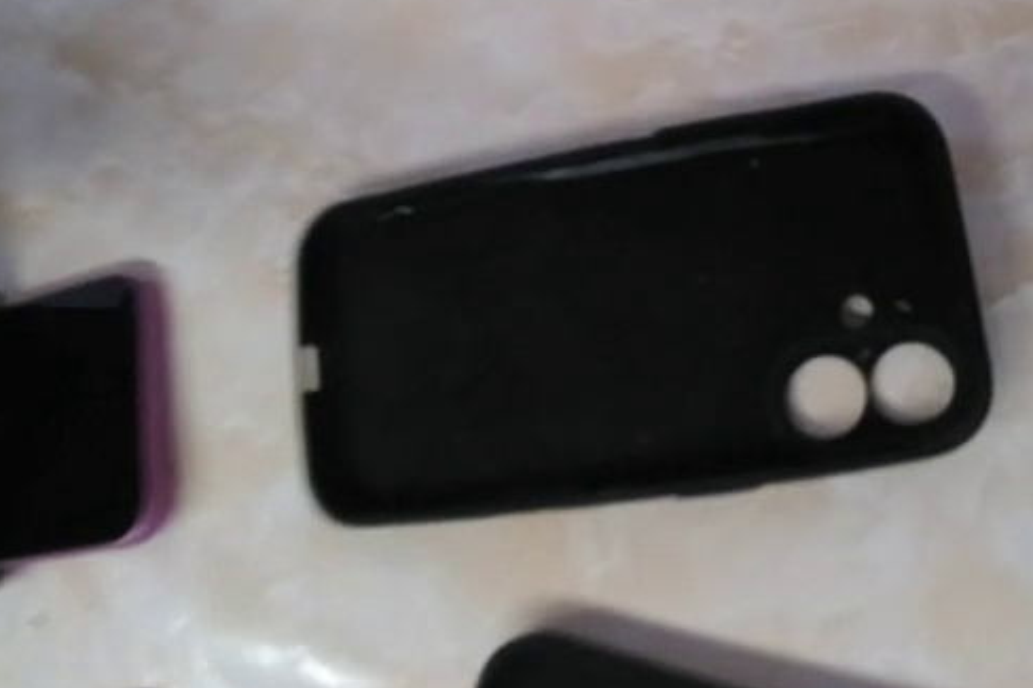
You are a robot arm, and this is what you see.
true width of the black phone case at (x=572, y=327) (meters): 0.077
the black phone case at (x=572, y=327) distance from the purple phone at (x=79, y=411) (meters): 0.139
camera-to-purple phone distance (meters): 0.262
